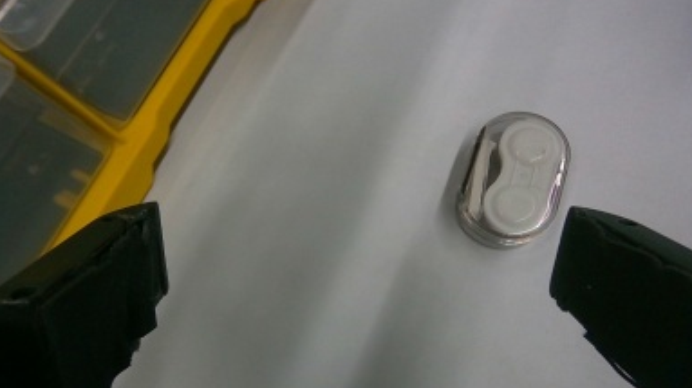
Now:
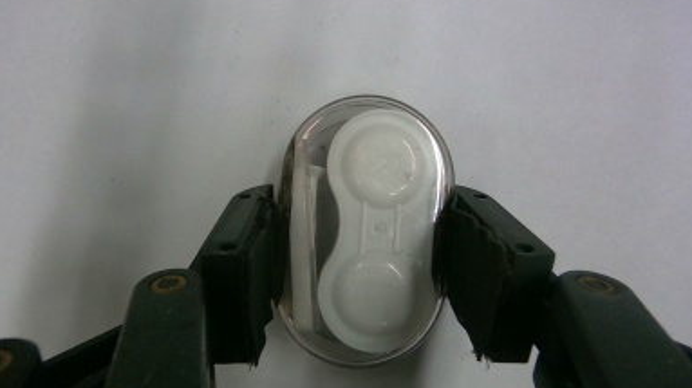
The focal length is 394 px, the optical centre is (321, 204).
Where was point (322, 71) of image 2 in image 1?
[491, 106]
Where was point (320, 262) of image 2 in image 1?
[488, 185]
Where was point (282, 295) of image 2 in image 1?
[463, 198]
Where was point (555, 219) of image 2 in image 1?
[629, 198]
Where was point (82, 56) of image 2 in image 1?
[364, 86]
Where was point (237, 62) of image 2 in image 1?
[444, 97]
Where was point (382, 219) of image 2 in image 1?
[523, 165]
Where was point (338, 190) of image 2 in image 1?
[503, 153]
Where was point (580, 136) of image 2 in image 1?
[649, 155]
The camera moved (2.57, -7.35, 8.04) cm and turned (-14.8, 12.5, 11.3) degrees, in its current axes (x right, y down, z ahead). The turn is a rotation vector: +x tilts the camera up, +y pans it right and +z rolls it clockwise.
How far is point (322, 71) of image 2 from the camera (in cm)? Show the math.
Same point in image 1: (491, 106)
Lens distortion: small
Without the rotation = (491, 106) rotated by (14.8, -12.5, -11.3) degrees = (376, -27)
Parallax in y = -27 - 71 = -98 px
Pixels from centre = -27 - 204 = -231 px
Depth = (focal length * move down - pixels from centre * move ahead) / parallax = (394 * (-7.35) - (-231) * 8.04) / (-98) = (-2895.9 - (-1857.24)) / (-98) = -1038.66 / (-98) = 10.6 cm
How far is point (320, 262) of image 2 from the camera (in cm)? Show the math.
Same point in image 1: (488, 185)
Lens distortion: small
Without the rotation = (488, 185) rotated by (14.8, -12.5, -11.3) degrees = (383, 60)
Parallax in y = 60 - 262 = -202 px
Pixels from centre = 60 - 204 = -144 px
Depth = (focal length * move down - pixels from centre * move ahead) / parallax = (394 * (-7.35) - (-144) * 8.04) / (-202) = (-2895.9 - (-1157.76)) / (-202) = -1738.14 / (-202) = 8.6 cm
